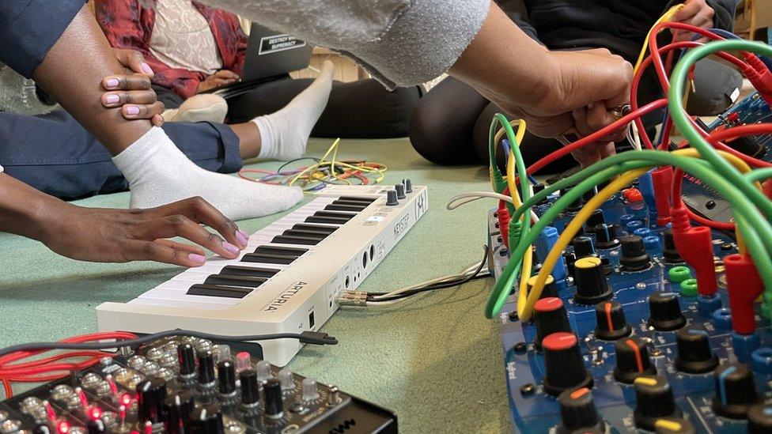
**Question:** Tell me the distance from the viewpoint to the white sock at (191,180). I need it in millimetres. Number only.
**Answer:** 1325

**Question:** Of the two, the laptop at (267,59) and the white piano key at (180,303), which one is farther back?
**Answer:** laptop

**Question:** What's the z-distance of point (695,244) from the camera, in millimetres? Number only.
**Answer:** 711

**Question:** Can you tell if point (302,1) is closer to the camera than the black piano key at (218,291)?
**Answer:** Yes.

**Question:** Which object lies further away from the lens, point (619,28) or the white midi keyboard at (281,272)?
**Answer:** point (619,28)

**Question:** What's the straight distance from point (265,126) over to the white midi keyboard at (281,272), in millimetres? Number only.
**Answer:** 1009

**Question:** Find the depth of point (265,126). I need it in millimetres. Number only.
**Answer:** 1967

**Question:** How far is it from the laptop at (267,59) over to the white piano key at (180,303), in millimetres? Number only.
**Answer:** 1504

